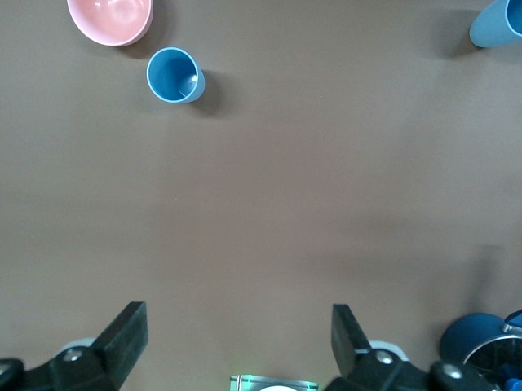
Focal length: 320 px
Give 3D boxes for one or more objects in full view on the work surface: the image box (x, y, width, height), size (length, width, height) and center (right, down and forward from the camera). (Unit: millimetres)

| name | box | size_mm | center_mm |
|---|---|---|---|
| blue cup | [147, 47, 59, 56] | [84, 76, 99] | [-130, -195, 527] |

